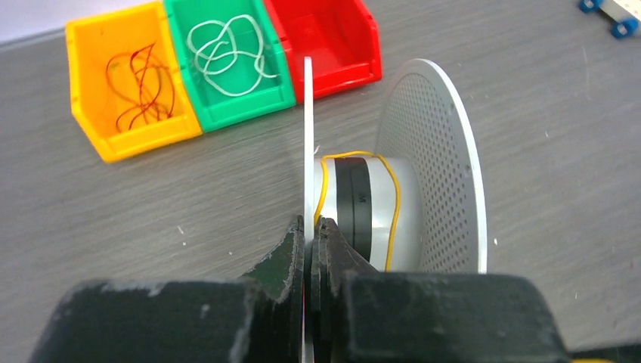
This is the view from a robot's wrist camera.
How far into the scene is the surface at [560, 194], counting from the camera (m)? 0.399 m.
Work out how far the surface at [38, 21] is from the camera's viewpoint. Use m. 0.499 m.
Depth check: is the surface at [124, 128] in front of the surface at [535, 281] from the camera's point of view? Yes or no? No.
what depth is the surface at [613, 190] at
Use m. 0.401 m.
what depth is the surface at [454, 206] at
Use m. 0.136 m.
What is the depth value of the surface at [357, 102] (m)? 0.451 m.
